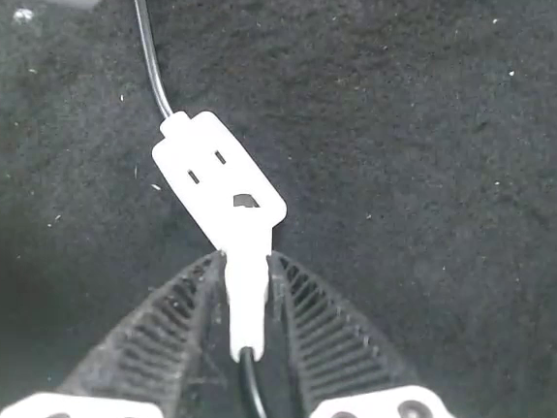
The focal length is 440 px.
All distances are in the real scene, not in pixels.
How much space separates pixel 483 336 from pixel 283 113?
0.387ft

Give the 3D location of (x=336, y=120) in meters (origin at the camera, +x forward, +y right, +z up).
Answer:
(0.176, 0.023, 0.035)

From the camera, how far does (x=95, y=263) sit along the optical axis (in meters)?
0.171

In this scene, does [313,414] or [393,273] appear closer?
[313,414]

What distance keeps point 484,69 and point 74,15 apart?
0.165 m

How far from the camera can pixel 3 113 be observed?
17.1 centimetres

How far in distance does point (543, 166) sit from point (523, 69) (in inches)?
1.58

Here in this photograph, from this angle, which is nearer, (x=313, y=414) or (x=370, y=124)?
(x=313, y=414)

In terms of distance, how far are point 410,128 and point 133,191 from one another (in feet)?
0.370

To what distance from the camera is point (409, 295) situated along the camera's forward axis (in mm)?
174

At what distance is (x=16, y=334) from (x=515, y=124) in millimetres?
212

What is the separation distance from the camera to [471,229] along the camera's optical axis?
6.93 inches

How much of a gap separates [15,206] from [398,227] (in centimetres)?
15.0

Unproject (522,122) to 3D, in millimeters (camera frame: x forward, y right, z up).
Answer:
(179, 98, 35)

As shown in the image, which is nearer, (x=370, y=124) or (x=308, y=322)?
(x=308, y=322)

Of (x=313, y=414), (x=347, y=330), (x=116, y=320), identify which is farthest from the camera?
(x=116, y=320)

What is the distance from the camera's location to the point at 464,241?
17.6 cm

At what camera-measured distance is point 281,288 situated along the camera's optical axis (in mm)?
113

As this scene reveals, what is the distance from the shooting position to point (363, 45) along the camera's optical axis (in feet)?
0.582

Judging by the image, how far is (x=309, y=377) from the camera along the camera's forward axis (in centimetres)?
8.4

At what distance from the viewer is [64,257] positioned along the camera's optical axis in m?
0.171

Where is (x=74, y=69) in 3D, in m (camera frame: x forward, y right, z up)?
(0.172, -0.080, 0.055)

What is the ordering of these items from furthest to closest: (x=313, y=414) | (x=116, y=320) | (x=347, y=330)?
(x=116, y=320), (x=347, y=330), (x=313, y=414)
